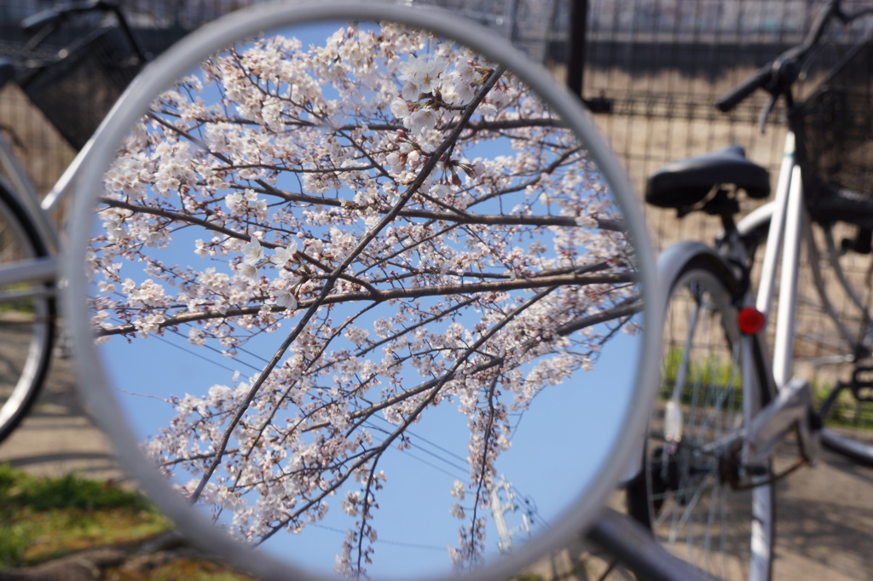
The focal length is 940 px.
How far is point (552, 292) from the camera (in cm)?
99.1
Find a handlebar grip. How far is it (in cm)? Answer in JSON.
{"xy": [743, 89], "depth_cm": 186.2}
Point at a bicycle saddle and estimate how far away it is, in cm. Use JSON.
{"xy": [705, 177], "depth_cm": 166.0}
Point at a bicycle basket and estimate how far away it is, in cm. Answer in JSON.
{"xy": [82, 83], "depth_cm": 216.0}
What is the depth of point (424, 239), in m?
0.951
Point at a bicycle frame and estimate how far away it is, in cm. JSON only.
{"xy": [753, 348], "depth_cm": 177.7}
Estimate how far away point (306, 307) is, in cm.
92.0
